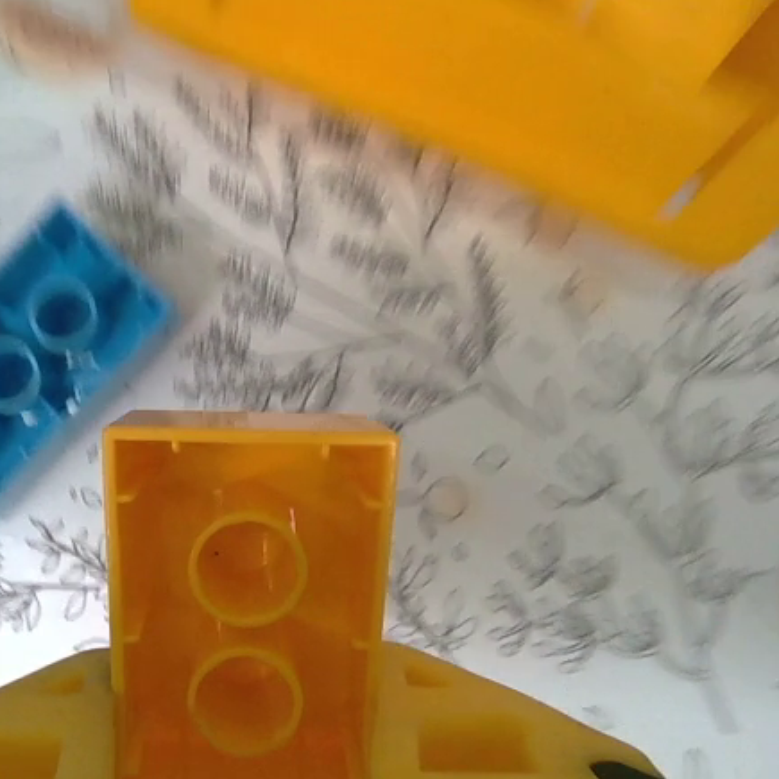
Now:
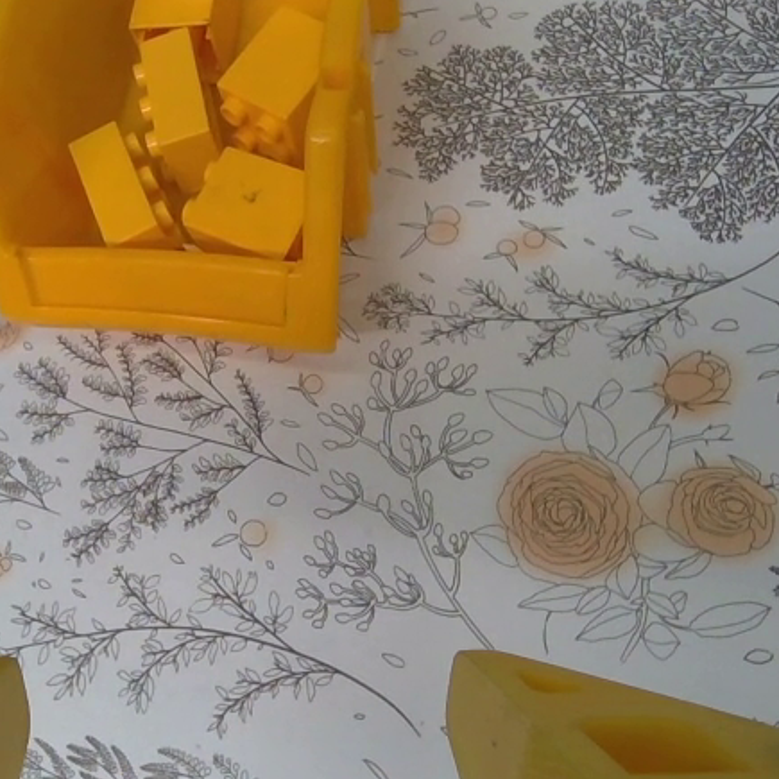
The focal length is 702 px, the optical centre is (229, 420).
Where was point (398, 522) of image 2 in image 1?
[655, 536]
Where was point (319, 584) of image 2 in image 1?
[524, 597]
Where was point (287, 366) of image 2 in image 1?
[554, 257]
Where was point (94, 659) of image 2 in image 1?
hidden
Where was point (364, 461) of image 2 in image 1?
[631, 437]
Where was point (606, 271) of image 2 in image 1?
out of view
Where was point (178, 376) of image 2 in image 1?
[376, 220]
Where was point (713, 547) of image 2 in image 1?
out of view
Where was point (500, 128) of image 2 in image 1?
out of view
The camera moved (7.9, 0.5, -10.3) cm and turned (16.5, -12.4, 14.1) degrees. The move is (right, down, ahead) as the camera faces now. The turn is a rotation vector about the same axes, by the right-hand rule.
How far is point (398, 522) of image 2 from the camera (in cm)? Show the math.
In image 1: (655, 536)
Lens distortion: small
Corrected for the turn = (655, 536) rotated by (-16.5, 12.4, -14.1) degrees = (998, 639)
Parallax in x = 998 - 398 = 600 px
Pixels from centre = 998 - 229 = 769 px
Depth = (focal length × move right - pixels from centre × move ahead) / parallax = (702 × 7.9 - 769 × (-10.3)) / 600 = (5545.8 - (-7920.7)) / 600 = 13466.5 / 600 = 22.4 cm
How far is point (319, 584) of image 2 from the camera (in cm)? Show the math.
In image 1: (524, 597)
Lens distortion: small
Corrected for the turn = (524, 597) rotated by (-16.5, 12.4, -14.1) degrees = (850, 754)
Parallax in x = 850 - 319 = 531 px
Pixels from centre = 850 - 229 = 621 px
Depth = (focal length × move right - pixels from centre × move ahead) / parallax = (702 × 7.9 - 621 × (-10.3)) / 531 = (5545.8 - (-6396.3)) / 531 = 11942.1 / 531 = 22.5 cm
